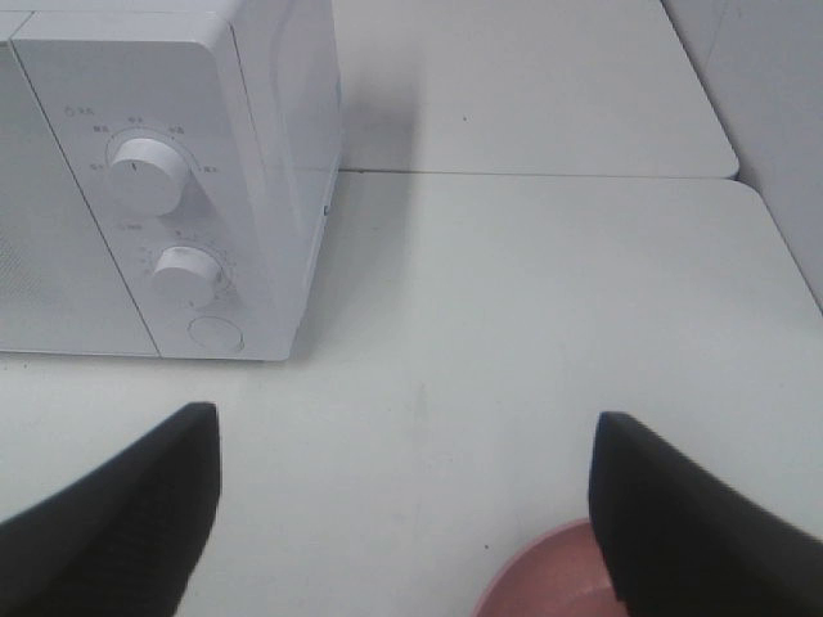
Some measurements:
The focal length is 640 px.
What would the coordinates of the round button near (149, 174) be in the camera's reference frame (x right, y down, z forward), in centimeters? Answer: (-12.9, -5.5, 31.7)
